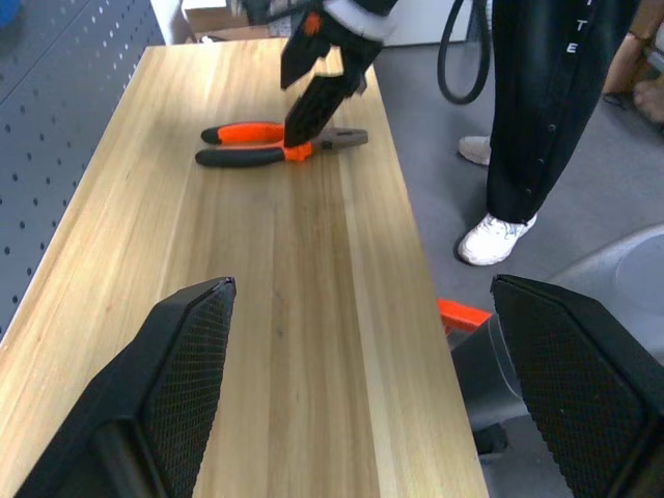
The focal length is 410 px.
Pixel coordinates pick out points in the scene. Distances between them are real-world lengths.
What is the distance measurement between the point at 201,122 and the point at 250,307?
0.777 feet

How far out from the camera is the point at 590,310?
7.4cm

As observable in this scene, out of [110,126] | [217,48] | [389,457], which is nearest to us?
[389,457]

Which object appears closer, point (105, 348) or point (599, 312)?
point (599, 312)

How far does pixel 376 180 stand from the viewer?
349 mm

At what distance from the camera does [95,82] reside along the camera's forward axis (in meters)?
0.401

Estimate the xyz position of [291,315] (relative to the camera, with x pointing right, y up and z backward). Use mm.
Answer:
(-26, -43, -267)

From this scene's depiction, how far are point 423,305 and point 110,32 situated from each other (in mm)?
444

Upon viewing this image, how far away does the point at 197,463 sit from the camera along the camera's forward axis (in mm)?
74

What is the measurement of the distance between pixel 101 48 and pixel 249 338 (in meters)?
0.361

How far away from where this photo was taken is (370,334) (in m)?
0.257

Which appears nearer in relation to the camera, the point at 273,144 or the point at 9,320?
the point at 9,320

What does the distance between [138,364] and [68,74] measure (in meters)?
0.396

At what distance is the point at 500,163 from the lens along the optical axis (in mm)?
947

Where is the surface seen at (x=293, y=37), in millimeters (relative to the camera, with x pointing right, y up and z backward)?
(-27, 149, -283)

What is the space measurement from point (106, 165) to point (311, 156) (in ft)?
0.625

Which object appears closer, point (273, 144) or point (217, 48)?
point (273, 144)

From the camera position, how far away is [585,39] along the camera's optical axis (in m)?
0.695

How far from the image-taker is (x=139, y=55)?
20.08 inches

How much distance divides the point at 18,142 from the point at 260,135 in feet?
0.619

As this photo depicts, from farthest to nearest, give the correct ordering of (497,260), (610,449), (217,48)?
(497,260) → (217,48) → (610,449)

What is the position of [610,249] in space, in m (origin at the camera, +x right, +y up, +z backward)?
(0.202, 0.000, -0.290)

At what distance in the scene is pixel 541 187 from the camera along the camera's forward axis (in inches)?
36.20
